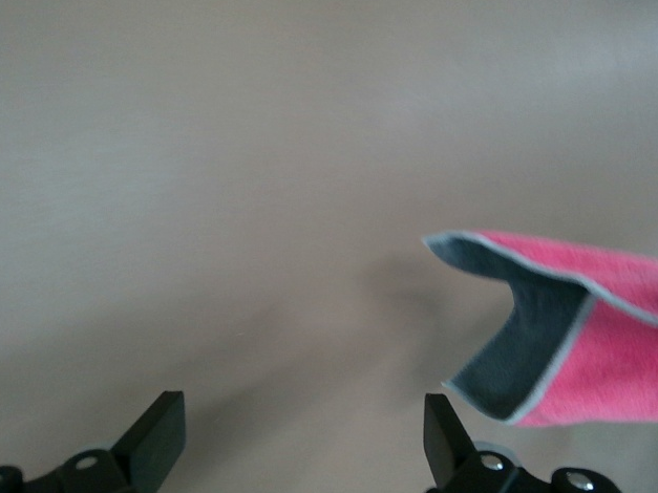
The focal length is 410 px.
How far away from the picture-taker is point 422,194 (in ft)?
1.520

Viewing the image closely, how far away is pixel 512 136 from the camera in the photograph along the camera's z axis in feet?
1.786

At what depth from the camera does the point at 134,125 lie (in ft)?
1.040

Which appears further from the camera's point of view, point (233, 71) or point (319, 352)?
point (319, 352)

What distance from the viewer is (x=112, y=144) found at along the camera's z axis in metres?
0.309

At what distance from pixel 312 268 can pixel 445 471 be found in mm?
279

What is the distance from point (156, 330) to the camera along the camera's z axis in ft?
1.052

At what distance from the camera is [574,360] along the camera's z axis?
308mm

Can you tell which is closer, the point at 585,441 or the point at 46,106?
the point at 46,106

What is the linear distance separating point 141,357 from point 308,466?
0.618 feet

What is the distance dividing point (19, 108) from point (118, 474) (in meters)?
0.286

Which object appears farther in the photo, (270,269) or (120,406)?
(270,269)

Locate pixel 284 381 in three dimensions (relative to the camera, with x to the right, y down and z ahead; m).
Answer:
(-0.041, 0.124, 0.373)

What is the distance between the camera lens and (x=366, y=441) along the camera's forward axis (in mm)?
415

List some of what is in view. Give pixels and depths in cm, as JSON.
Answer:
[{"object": "towel", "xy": [581, 345], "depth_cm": 30.7}]

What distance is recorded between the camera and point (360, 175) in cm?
42.1

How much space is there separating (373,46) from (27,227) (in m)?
0.359

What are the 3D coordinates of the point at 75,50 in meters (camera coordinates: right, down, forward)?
(-0.187, -0.144, 0.298)
